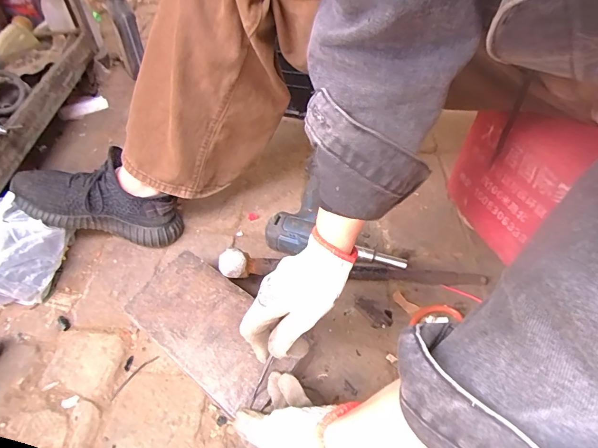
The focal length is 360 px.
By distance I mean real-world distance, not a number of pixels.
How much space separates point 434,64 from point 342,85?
0.076 m

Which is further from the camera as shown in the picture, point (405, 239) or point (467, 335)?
point (405, 239)

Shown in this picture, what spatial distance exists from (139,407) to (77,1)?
0.927m

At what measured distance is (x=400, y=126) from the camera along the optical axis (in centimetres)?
32.0

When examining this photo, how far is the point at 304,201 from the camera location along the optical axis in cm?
59.8

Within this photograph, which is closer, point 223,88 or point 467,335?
point 467,335

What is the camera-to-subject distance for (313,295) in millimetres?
384

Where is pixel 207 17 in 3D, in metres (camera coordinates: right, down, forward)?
(-0.097, -0.217, 0.375)

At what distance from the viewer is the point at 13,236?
1.566 feet

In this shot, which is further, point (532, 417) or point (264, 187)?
point (264, 187)

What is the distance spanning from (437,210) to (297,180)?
0.249 metres

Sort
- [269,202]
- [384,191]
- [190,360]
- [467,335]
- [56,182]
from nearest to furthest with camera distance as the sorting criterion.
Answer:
[467,335]
[384,191]
[190,360]
[56,182]
[269,202]

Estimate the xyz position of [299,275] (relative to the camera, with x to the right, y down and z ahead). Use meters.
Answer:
(-0.001, 0.055, 0.394)

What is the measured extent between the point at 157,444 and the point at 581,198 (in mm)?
451

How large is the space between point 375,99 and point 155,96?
296 millimetres

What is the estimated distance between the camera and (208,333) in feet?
1.420

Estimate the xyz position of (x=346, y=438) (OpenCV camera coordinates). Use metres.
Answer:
(0.033, 0.155, 0.269)

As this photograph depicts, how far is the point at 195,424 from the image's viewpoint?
0.419 meters

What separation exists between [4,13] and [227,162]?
124.0 centimetres

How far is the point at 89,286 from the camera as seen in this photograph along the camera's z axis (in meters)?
0.533

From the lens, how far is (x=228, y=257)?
0.457 meters

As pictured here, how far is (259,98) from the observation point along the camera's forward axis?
1.558 feet

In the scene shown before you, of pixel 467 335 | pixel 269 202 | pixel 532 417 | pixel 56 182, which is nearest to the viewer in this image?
pixel 532 417
